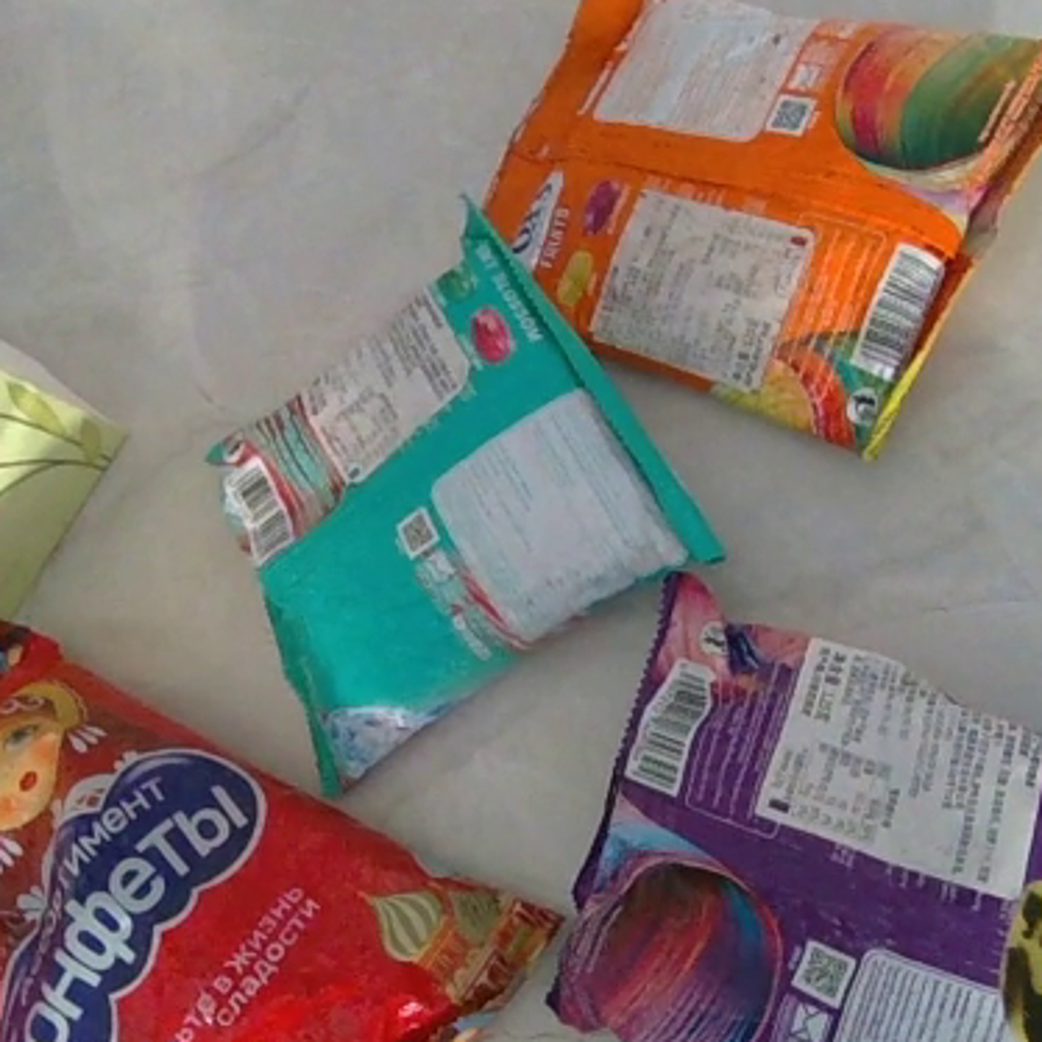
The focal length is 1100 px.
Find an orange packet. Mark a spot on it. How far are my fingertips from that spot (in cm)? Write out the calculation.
Where the fingertips would meet: pixel (458, 943), depth ≈ 9.3 cm
Orange packet: pixel (748, 193), depth ≈ 32.1 cm
Ahead = object depth - fingertip depth = 32.1 - 9.3 = 22.8 cm
Right of the fingertips ≈ 8.9 cm
Down from the fingertips ≈ -13.4 cm
Distance = √(ahead² + right² + down²) = √(22.8² + 8.9² + (-13.4)²) = 27.9 cm
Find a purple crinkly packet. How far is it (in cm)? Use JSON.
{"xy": [823, 840], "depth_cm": 25.9}
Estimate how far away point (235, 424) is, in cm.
42.5
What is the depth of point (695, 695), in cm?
28.9
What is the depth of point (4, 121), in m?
0.543
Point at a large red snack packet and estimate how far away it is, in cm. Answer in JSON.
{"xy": [196, 979], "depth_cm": 29.7}
